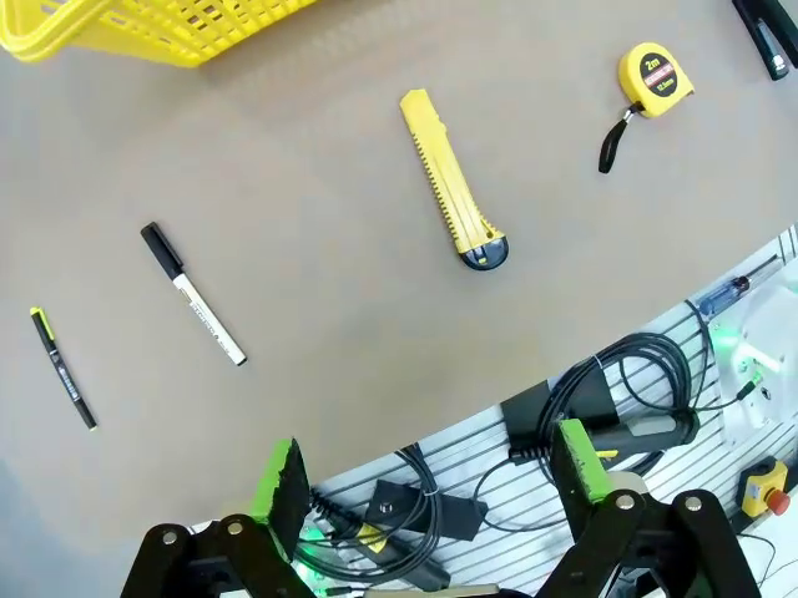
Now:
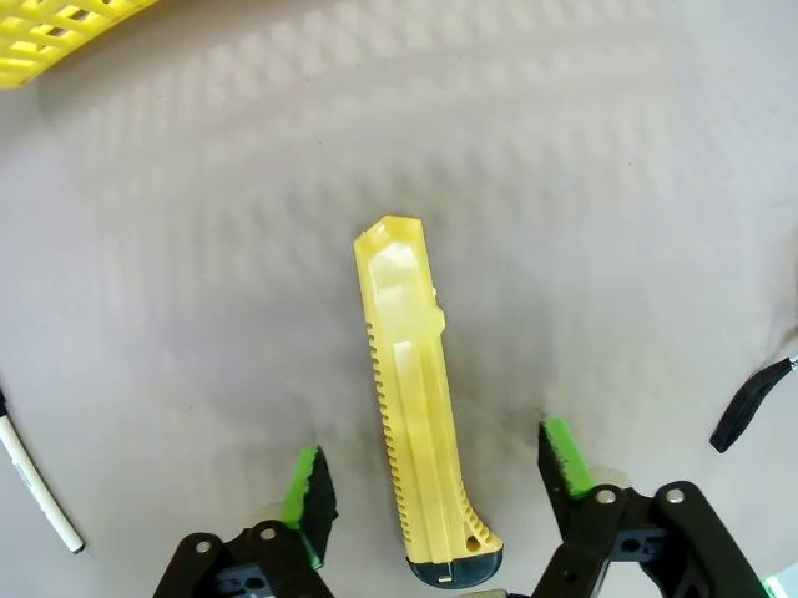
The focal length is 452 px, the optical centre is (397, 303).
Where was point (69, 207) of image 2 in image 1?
[241, 125]
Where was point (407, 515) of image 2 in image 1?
[452, 222]
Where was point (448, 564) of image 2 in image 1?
[480, 248]
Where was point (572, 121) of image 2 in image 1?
[475, 40]
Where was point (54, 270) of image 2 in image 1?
[233, 161]
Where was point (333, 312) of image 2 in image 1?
[395, 136]
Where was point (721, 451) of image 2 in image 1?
[606, 173]
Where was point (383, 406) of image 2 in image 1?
[428, 169]
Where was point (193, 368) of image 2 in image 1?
[330, 183]
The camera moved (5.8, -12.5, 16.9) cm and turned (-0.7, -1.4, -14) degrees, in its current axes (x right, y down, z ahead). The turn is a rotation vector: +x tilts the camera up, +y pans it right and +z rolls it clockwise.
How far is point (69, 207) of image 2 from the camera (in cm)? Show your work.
In image 1: (241, 125)
Lens distortion: too large to triangulate
Depth by eye ≈ 14.6 cm
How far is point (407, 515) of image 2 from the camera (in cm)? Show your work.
In image 1: (452, 222)
Lens distortion: too large to triangulate
Depth by eye ≈ 14.9 cm
